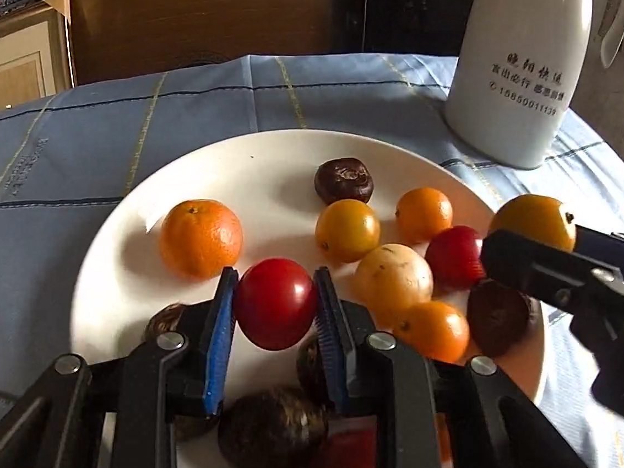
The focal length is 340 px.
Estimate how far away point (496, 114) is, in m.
0.273
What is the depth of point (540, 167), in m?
0.290
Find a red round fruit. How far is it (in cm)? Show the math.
Location: (274, 297)
Endpoints: (238, 285), (312, 322)
Span in the image = √((312 − 238)² + (322 − 285)²) = 83 px
Actual span ≈ 2.7 cm
Distance = focal length × actual span ÷ span in the image = 340 × 2.7 ÷ 83 = 11.1 cm
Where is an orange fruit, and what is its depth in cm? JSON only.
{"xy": [201, 235], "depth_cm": 16.7}
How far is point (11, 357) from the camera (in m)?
0.142
